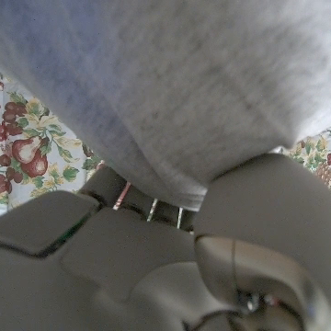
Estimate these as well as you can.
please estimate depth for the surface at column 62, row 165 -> 53cm
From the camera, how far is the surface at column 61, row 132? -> 52cm
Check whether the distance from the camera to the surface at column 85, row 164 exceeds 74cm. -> nope
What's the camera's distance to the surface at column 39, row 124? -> 52cm
